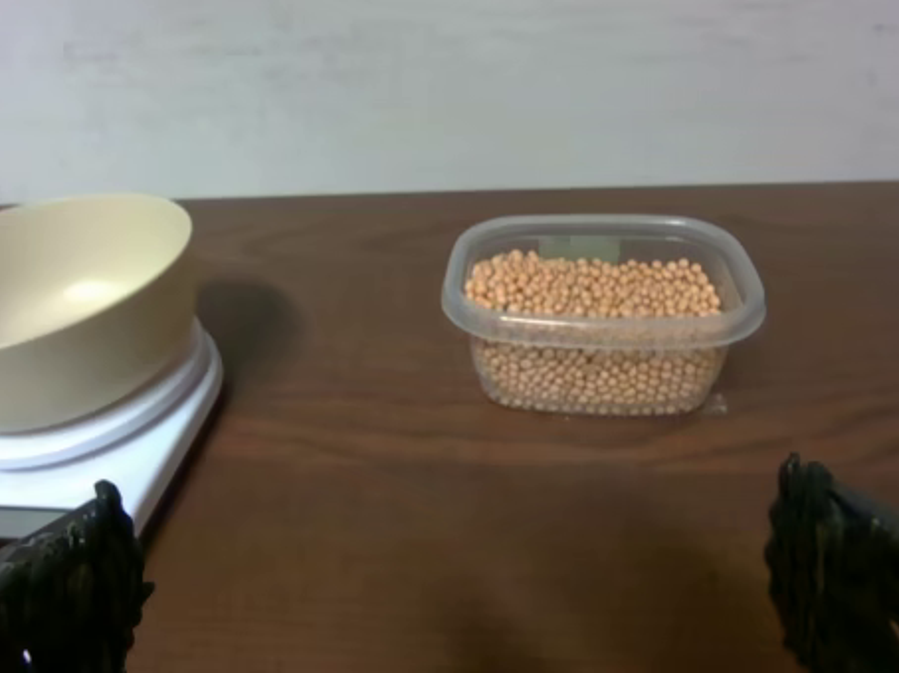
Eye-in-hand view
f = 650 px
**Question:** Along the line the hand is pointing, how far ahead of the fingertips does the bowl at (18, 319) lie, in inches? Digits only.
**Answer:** 10.9

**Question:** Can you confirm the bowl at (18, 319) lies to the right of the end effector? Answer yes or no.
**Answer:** no

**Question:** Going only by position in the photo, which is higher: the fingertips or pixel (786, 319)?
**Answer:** pixel (786, 319)

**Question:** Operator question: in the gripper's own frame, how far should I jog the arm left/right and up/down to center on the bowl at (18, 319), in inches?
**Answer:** 10.1 left, then 3.7 down

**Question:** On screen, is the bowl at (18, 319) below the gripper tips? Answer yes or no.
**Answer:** no

